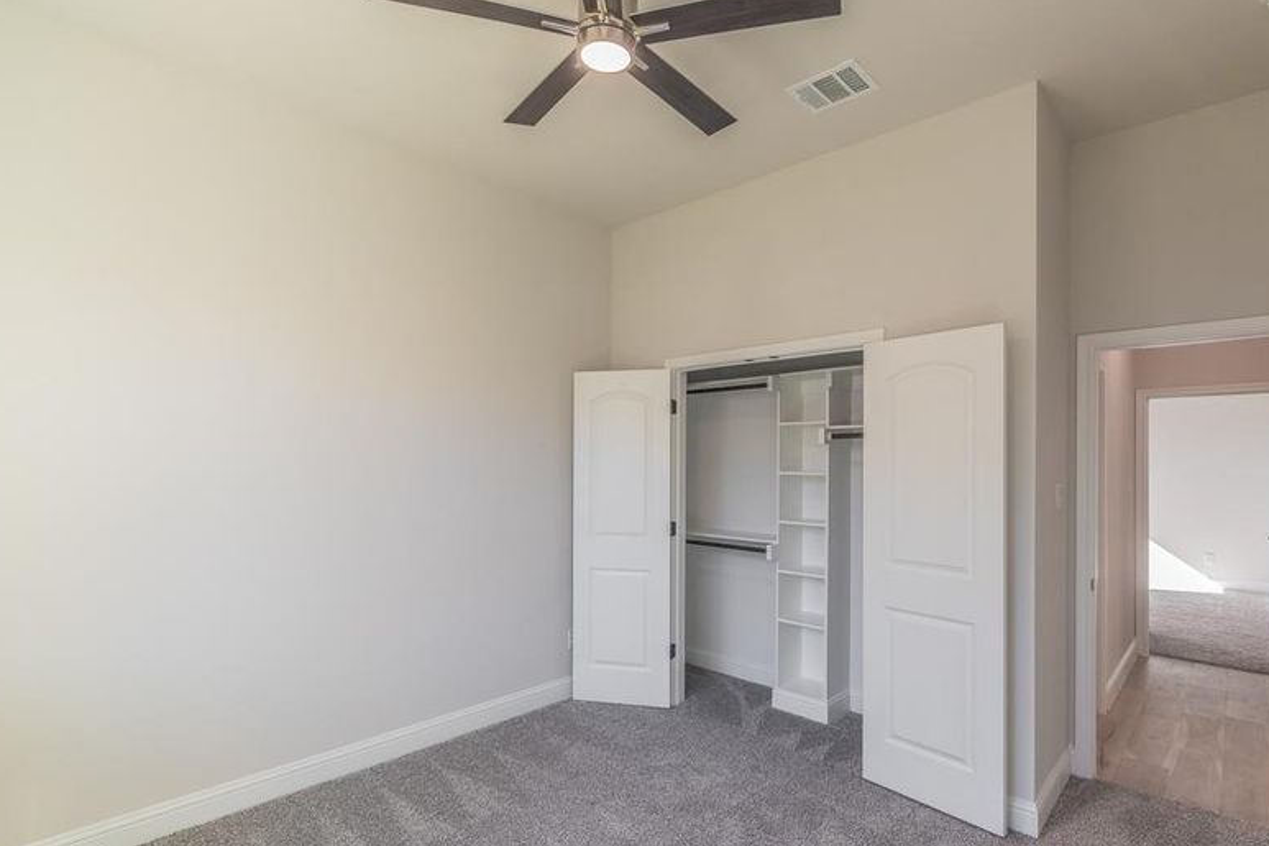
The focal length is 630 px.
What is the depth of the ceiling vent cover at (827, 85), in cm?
275.6
